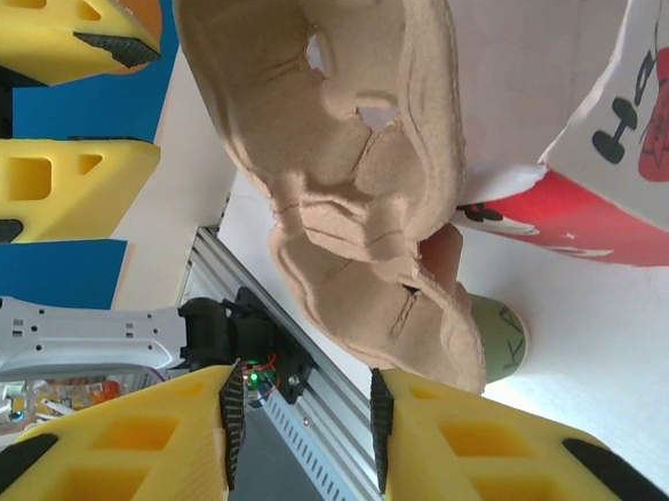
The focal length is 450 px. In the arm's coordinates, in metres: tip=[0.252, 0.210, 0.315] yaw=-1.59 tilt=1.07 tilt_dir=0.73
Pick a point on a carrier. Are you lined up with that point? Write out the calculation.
Carrier: pixel (326, 124)
Where the gripper would land if lowered vertically: right of the image
Gap right in the image: about -0.057 m
Gap up in the image: about 0.099 m
Image right, in the arm's axes = (cos(yaw), sin(yaw)) = (cos(-1.59), sin(-1.59)) = (-0.019, -1.000)
Image up, in the arm's axes = (-sin(yaw), cos(yaw)) = (1.000, -0.019)
Move = gap right * image right + gap up * image up = -0.057 * (-0.019, -1.000) + 0.099 * (1.000, -0.019) = (0.100, 0.055) m
Target = tip + move = (0.252, 0.210) + (0.100, 0.055) = (0.352, 0.265) m
Length of the move = sqrt(0.100^2 + 0.055^2) = 0.114 m
Lined up (within 0.02 m)? 0.114 >= 0.02, so no
